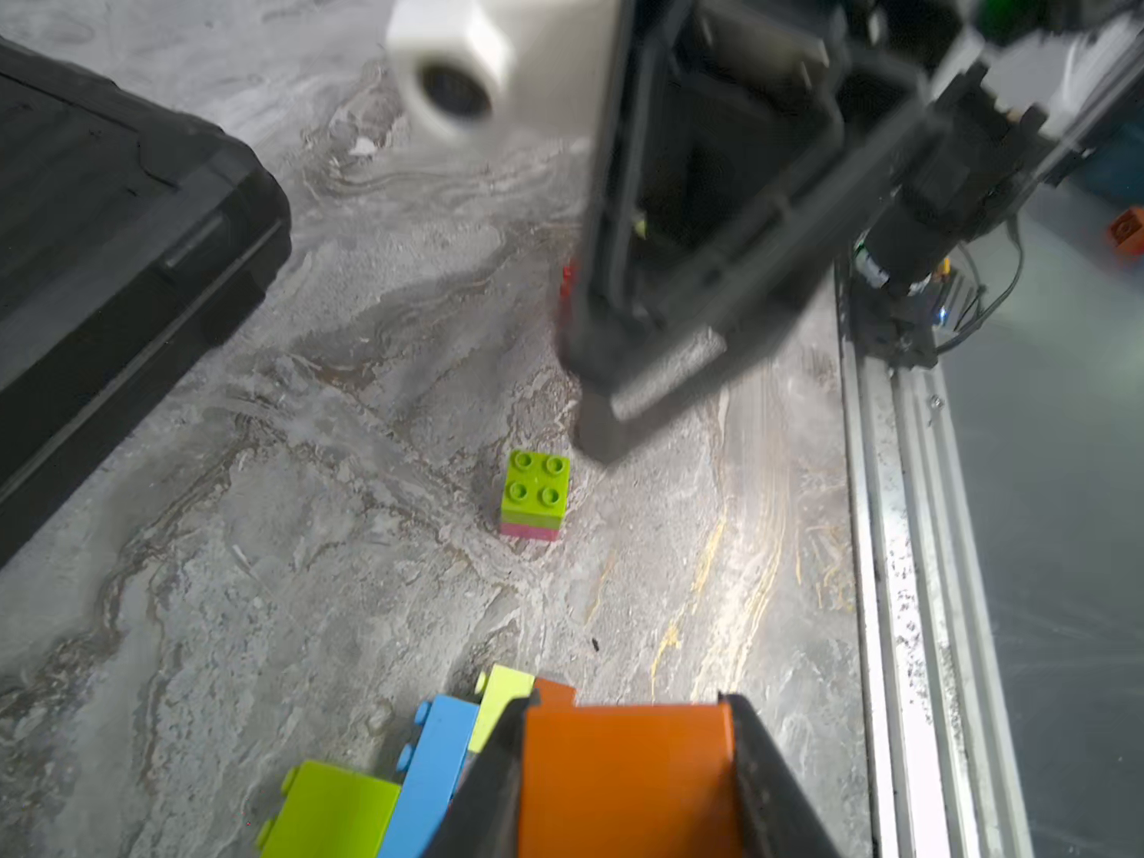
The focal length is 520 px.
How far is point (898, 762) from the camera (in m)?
0.28
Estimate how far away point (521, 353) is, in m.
0.34
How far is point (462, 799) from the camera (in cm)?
6.9
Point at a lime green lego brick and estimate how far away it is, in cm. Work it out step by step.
Pixel: (318, 843)
Opposite edges: (280, 812), (381, 841)
Span in pixels = sqrt((381 - 280)^2 + (841 - 812)^2) = 105 px
Physical span ≈ 3.8 cm
Depth = focal length * physical span / span in pixels = 520 * 3.8 / 105 = 18.8 cm
